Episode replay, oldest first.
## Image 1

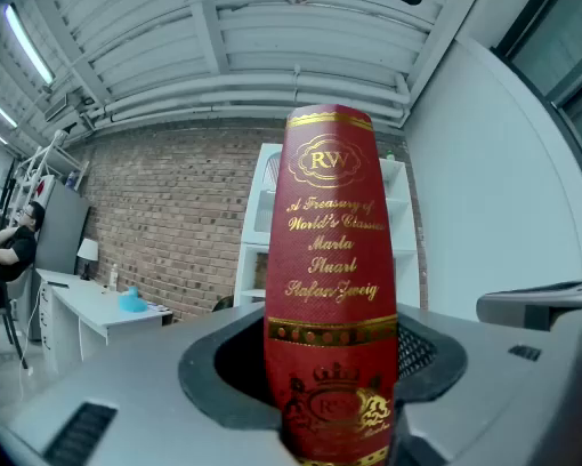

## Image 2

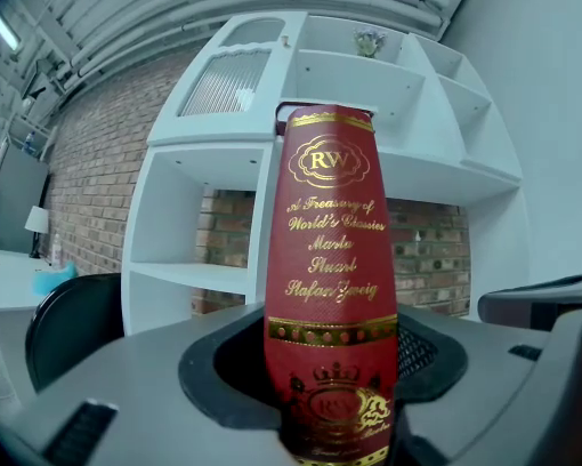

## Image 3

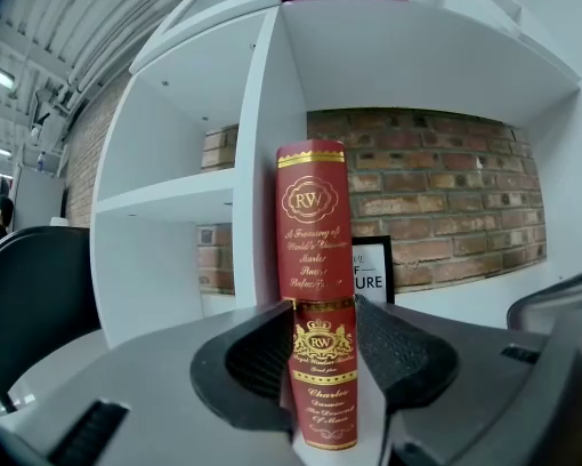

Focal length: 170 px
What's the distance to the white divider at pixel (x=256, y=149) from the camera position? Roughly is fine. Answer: About 112 mm.
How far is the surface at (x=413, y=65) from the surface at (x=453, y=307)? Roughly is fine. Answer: About 517 mm.
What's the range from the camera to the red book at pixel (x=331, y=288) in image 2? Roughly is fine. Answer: About 71 mm.
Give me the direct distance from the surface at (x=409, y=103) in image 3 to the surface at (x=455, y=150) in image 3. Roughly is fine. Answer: About 203 mm.
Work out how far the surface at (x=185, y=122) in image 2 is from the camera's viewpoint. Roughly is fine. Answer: About 304 mm.
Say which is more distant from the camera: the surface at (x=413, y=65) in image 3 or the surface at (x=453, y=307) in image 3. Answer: The surface at (x=453, y=307) in image 3.
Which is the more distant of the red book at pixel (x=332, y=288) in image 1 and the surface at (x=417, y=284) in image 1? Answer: The surface at (x=417, y=284) in image 1.
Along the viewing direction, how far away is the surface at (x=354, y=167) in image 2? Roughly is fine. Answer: About 83 mm.
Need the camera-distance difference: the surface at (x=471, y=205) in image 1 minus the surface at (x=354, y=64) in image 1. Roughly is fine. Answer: About -366 mm.
